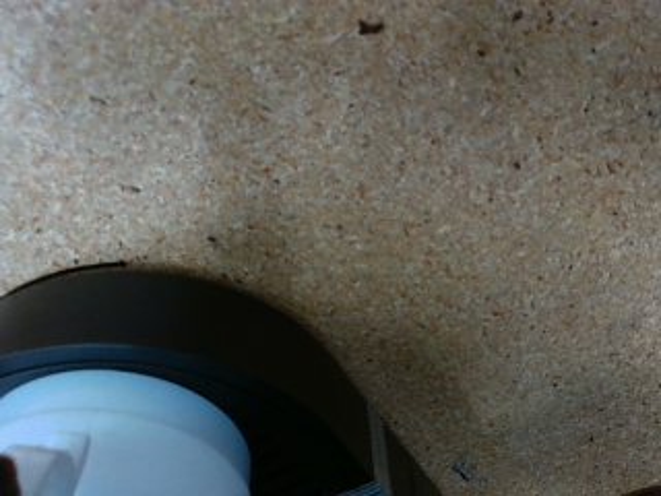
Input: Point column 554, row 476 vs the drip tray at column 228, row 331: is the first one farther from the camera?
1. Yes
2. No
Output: 1. Yes
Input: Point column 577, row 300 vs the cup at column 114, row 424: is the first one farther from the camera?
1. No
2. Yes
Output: 2. Yes
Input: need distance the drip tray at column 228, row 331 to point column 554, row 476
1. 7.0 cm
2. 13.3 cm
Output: 2. 13.3 cm
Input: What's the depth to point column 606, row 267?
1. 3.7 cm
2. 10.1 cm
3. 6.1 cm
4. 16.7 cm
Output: 4. 16.7 cm
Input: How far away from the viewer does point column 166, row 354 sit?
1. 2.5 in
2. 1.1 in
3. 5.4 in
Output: 3. 5.4 in
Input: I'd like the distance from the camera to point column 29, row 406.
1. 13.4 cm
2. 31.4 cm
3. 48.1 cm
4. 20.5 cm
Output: 1. 13.4 cm
